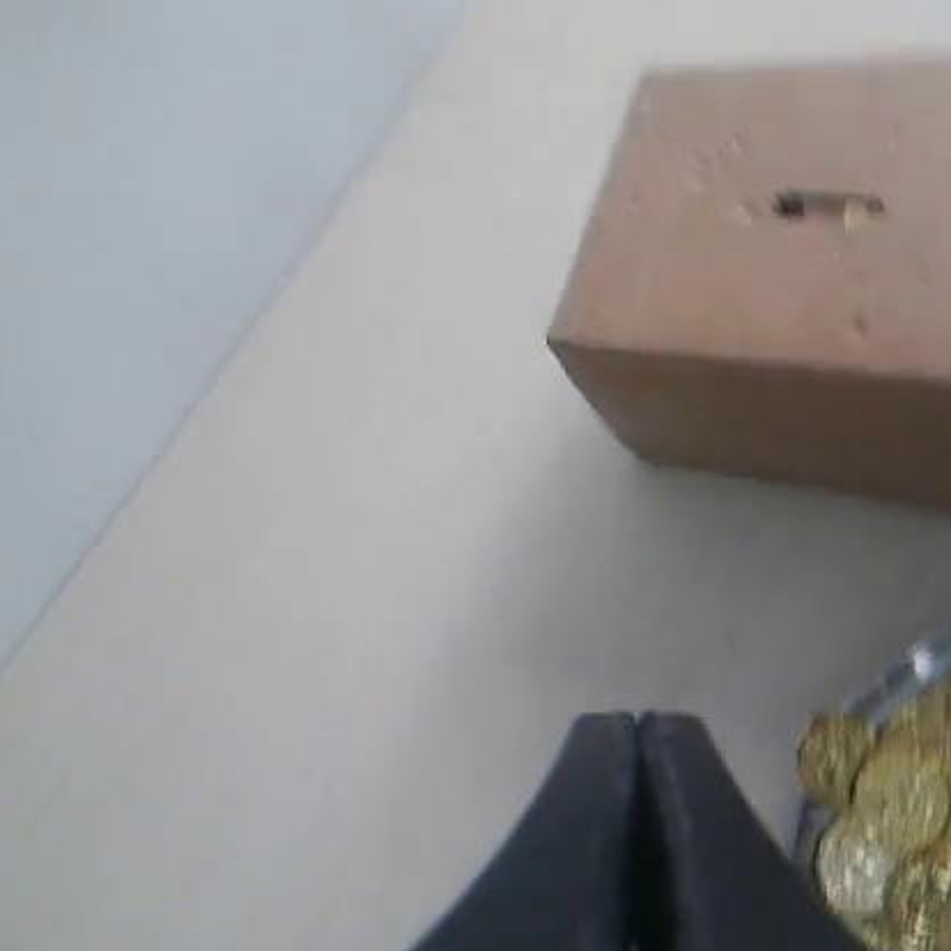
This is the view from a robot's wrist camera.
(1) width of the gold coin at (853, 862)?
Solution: 27mm
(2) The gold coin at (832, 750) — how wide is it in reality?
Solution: 24mm
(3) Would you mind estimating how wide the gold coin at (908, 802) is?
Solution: 34mm
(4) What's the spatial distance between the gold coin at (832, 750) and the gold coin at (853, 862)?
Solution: 40mm
